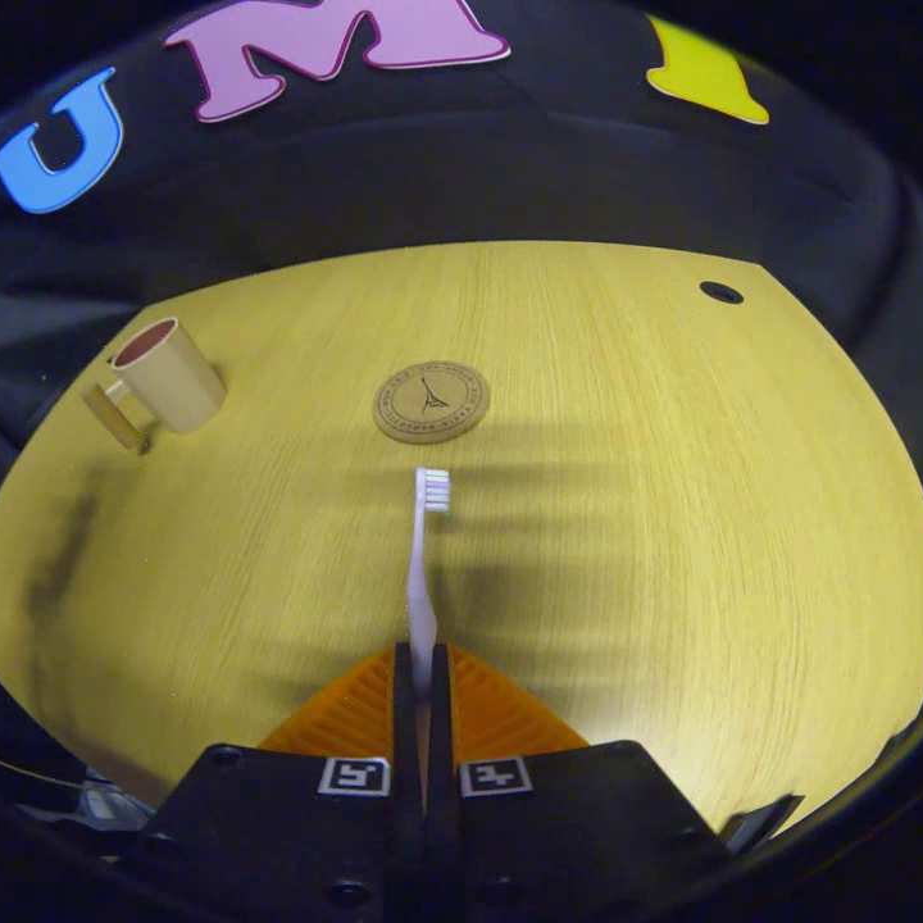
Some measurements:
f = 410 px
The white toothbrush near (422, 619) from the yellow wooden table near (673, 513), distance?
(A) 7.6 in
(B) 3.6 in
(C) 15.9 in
(A) 7.6 in
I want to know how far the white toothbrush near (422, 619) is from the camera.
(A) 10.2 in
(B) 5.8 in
(B) 5.8 in
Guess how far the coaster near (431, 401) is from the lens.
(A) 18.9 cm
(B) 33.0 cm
(B) 33.0 cm
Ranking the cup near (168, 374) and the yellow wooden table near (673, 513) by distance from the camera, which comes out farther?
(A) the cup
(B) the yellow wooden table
(A) the cup
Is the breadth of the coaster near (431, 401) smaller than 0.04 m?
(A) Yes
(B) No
(B) No
